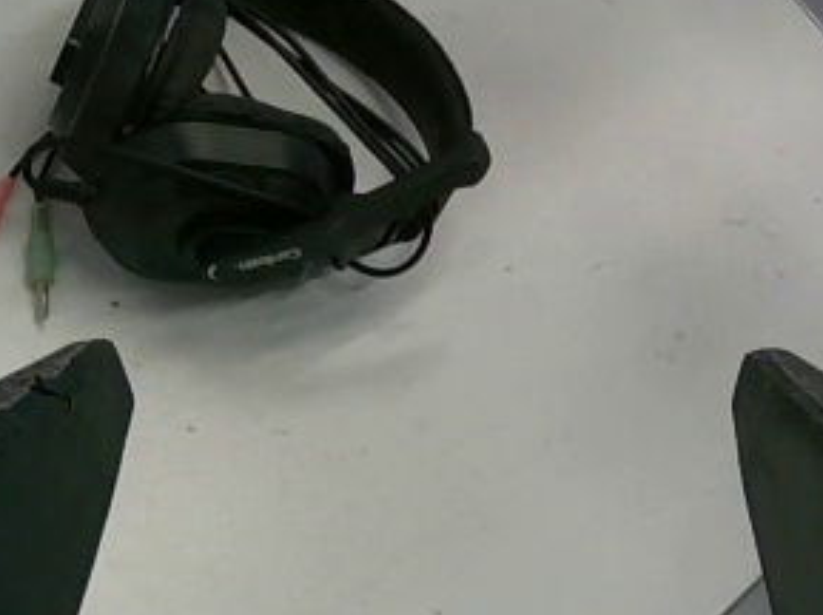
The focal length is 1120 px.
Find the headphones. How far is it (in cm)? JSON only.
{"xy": [197, 183], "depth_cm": 37.8}
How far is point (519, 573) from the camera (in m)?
0.429
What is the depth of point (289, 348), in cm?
43.3
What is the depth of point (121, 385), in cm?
15.1
